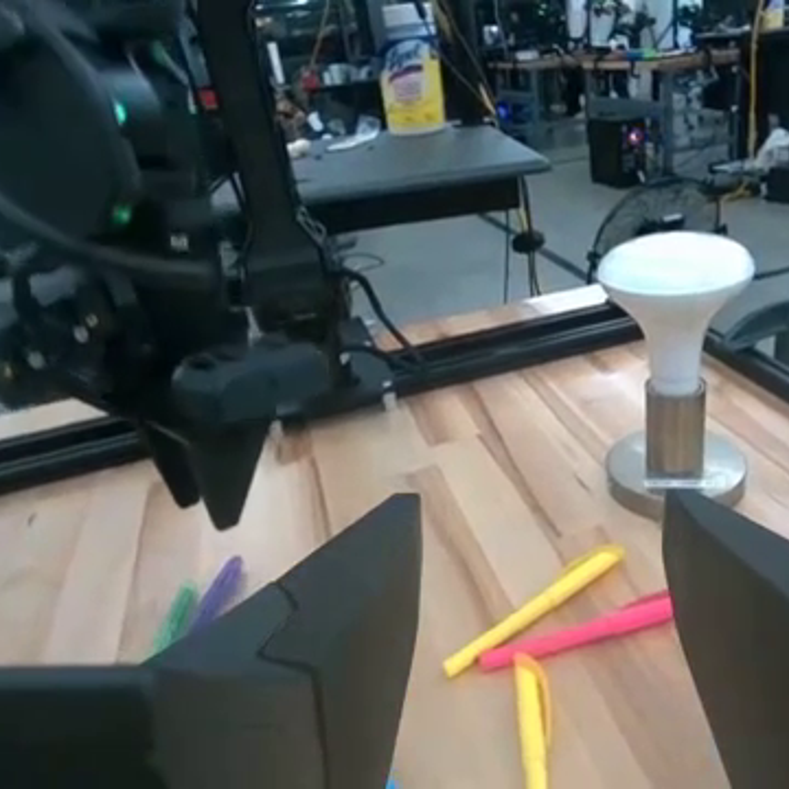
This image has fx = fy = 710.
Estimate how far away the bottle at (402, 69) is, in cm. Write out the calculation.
True size ≈ 10.4 cm
Opposite edges: (381, 72), (440, 65)
Size in pixels = √((440 - 381)² + (72 - 65)²) = 59 px
Distance from the camera = focal length × true size / size in pixels = 710 × 10.4 / 59 = 125.2 cm
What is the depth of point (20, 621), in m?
0.458
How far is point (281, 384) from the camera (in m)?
0.283
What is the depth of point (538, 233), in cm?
131.9
